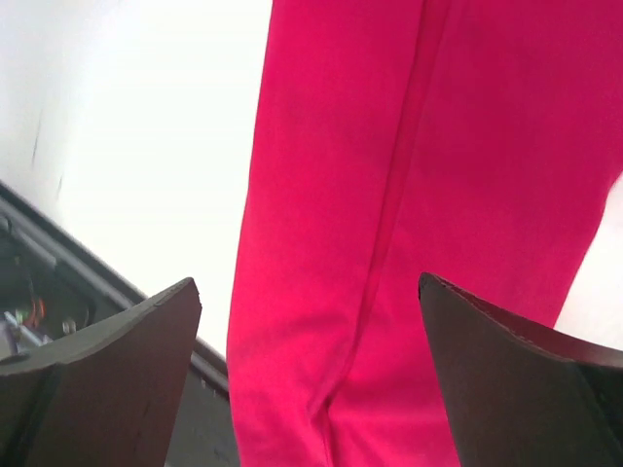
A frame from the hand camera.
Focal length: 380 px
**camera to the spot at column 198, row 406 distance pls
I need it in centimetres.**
37.1 cm

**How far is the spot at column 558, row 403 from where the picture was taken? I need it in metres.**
0.066 m

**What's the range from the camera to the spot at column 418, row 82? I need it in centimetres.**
23.6 cm

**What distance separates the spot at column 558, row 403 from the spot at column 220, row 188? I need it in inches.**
10.8 in

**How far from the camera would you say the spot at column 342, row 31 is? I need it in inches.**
9.5 in

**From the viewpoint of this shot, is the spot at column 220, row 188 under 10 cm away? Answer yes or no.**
no

